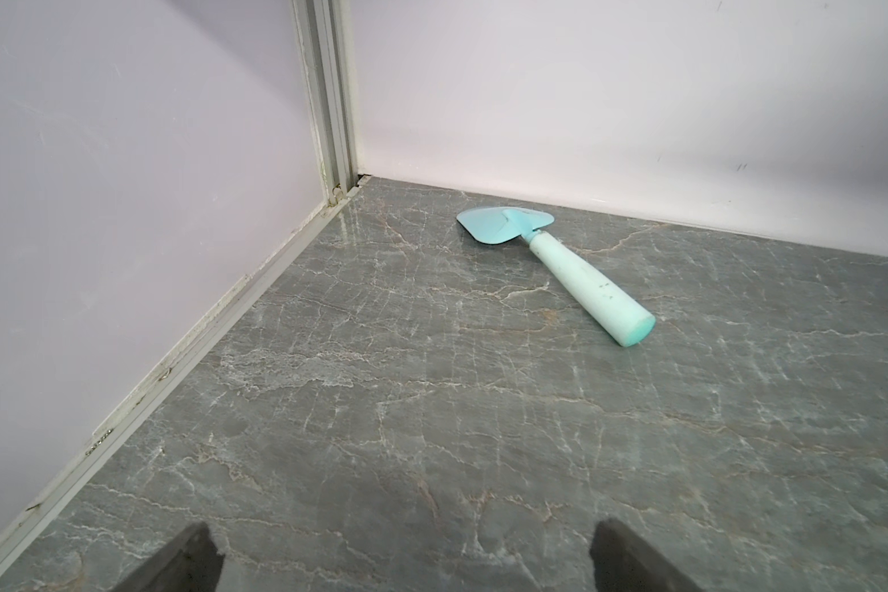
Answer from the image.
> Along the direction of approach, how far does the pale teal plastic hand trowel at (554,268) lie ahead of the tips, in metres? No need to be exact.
0.22m.
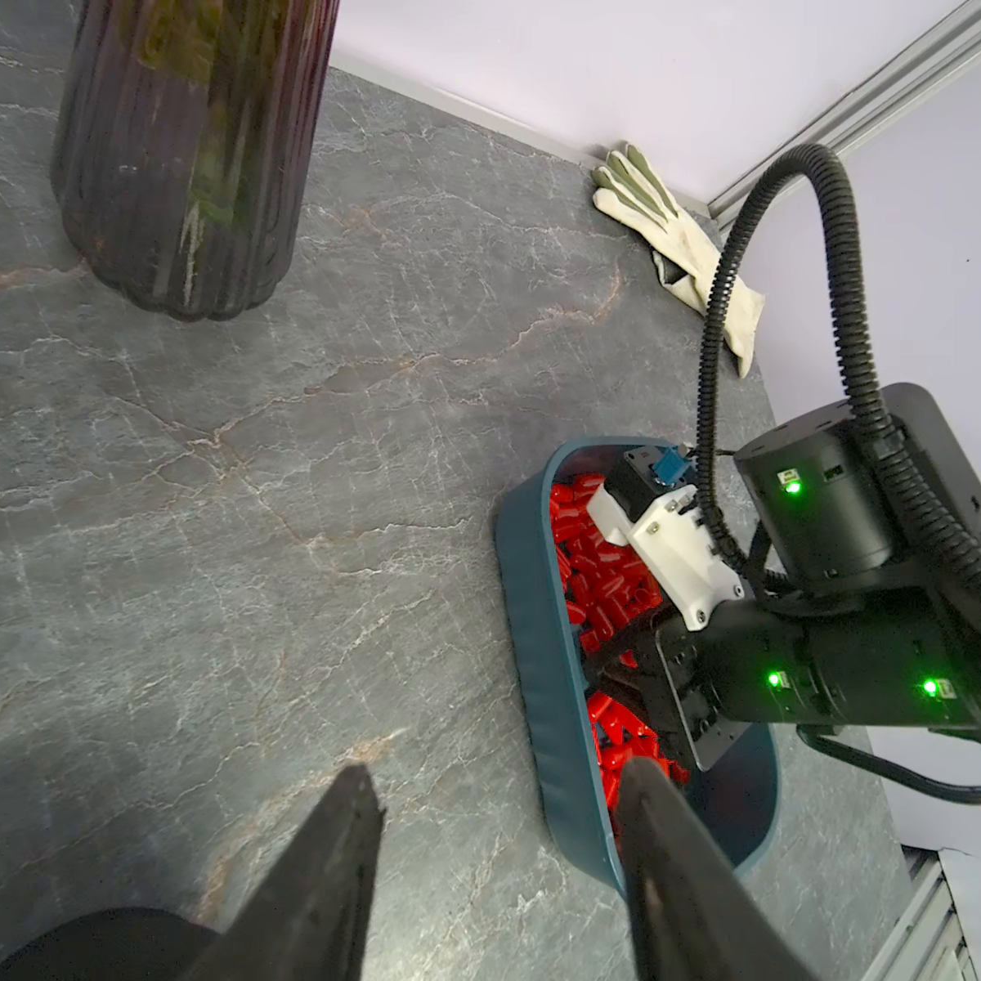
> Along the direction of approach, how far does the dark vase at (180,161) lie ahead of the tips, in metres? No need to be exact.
0.18m.
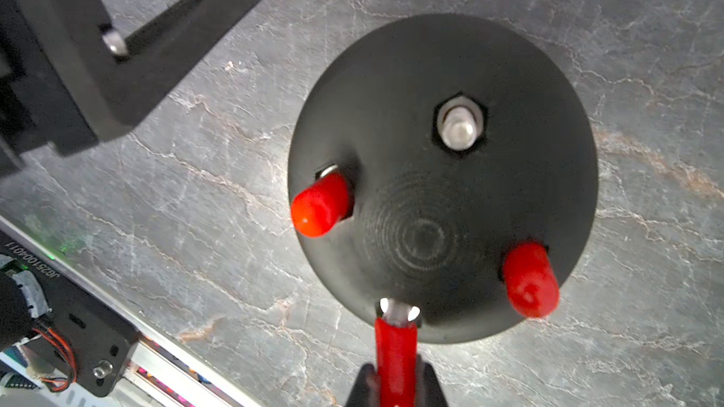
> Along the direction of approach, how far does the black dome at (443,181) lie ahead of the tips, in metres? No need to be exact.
0.02m.
